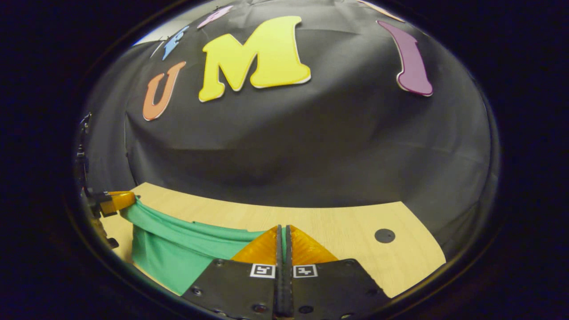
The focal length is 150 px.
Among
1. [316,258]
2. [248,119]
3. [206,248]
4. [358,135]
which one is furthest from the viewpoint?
[248,119]

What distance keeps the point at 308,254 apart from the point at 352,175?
1.041 feet

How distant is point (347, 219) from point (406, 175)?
0.757ft

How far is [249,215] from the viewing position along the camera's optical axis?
1.197ft

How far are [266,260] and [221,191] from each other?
0.454 metres

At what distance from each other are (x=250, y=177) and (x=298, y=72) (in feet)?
1.159

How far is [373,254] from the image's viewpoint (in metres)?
0.193

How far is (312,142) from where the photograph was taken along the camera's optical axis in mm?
336

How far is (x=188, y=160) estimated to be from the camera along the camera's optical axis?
43.2cm

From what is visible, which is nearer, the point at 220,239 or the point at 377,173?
the point at 220,239

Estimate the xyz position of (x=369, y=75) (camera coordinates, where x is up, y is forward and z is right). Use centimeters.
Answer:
(22.9, 22.2, 19.0)

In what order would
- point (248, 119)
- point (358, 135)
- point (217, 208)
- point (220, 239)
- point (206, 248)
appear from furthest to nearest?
point (217, 208)
point (248, 119)
point (358, 135)
point (220, 239)
point (206, 248)

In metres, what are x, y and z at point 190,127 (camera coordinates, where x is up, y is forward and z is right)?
(0.138, 0.383, -0.321)

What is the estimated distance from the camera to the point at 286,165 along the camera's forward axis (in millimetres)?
377

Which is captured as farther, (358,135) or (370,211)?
(370,211)

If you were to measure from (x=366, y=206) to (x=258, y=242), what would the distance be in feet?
1.285

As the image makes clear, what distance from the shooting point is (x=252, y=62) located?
0.278m

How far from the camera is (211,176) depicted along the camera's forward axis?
445mm

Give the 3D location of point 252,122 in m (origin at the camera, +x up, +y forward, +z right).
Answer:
(0.117, 0.340, -0.085)

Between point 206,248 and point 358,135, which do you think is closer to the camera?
point 206,248

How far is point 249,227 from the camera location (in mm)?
316

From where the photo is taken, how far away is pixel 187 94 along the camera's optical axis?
0.349 metres

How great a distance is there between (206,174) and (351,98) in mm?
513
